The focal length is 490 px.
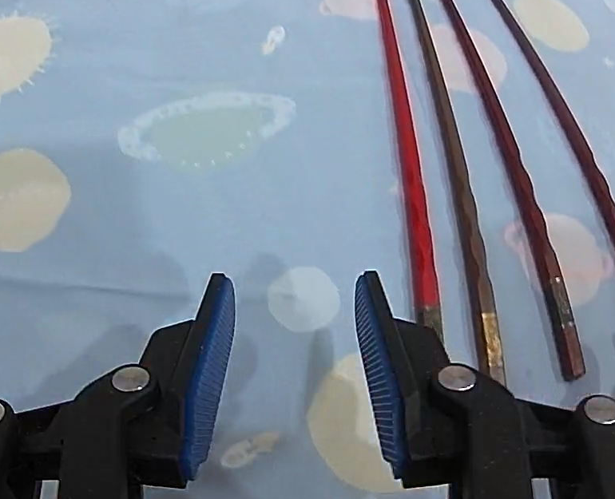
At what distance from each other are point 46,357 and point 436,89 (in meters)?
0.197

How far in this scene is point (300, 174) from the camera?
0.623 ft

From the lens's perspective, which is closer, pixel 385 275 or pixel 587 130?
pixel 385 275

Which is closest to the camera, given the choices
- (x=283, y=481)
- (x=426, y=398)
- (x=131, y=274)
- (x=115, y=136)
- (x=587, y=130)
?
(x=426, y=398)

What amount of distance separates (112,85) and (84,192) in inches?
2.18

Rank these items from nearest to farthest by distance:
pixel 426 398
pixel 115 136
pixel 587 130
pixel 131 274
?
pixel 426 398 → pixel 131 274 → pixel 115 136 → pixel 587 130

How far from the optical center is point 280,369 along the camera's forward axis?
0.160 metres

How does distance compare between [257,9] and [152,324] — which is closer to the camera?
[152,324]

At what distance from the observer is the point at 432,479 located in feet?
0.243

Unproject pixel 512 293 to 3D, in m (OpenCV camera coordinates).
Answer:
(0.078, 0.019, 0.176)

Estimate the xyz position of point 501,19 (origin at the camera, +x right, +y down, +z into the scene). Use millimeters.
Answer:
(112, -126, 241)

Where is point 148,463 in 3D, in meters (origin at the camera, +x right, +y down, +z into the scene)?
(-0.025, 0.035, 0.070)

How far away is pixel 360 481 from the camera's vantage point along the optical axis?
0.481 feet

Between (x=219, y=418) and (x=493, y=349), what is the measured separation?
0.095 m

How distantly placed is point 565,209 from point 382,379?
0.146 meters

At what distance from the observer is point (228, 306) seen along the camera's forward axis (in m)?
0.118

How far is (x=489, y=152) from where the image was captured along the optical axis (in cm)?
20.2

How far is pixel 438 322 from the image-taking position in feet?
0.549

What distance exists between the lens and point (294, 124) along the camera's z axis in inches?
7.85

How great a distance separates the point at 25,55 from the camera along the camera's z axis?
20.3 cm

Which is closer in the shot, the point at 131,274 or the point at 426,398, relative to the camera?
the point at 426,398

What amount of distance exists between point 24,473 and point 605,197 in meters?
0.231

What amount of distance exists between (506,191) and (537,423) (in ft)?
0.450
